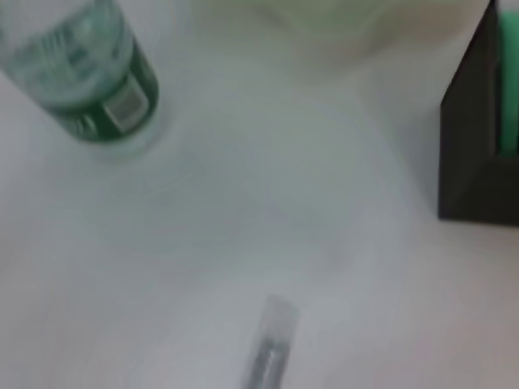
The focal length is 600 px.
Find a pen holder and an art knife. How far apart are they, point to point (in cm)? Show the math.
Pen holder: pixel (495, 162), depth ~ 22.6 cm
Art knife: pixel (267, 360), depth ~ 28.9 cm
Difference in the image plane ~ 12.6 cm
Depth difference = 28.9 - 22.6 = 6.3 cm
Total distance = sqrt(difference in the image plane**2 + depth difference**2) = sqrt(12.6**2 + 6.3**2) = 14.1 cm
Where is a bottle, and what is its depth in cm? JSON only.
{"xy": [60, 44], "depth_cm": 24.4}
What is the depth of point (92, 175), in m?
0.344
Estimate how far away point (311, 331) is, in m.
0.300
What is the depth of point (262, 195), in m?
0.329
